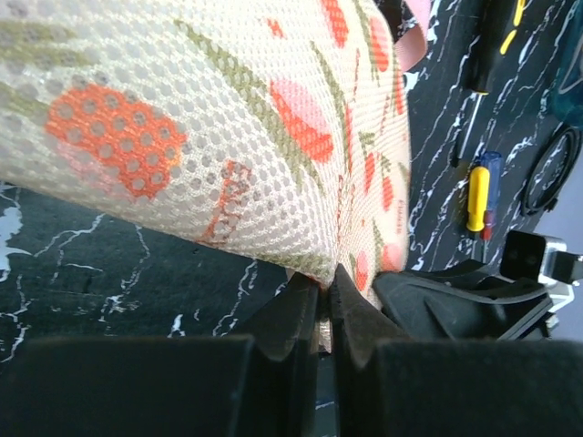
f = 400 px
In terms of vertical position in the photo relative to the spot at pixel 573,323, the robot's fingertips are further up.
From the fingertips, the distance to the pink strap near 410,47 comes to 7 inches.
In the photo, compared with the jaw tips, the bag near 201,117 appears higher.
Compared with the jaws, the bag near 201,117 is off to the left.
